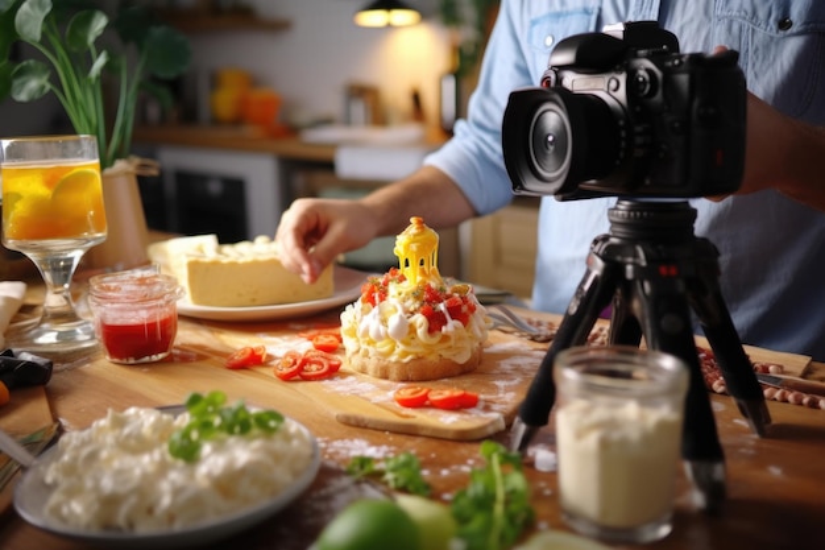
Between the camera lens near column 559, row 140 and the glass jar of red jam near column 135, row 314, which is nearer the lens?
the camera lens

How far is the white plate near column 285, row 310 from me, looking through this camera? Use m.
approximately 1.323 meters

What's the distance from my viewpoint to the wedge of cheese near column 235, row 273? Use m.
approximately 1.368 meters

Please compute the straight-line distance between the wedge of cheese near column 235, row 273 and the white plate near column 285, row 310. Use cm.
approximately 8.1 centimeters

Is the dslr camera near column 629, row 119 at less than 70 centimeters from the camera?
no

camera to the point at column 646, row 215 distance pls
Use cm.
approximately 91.8 centimeters

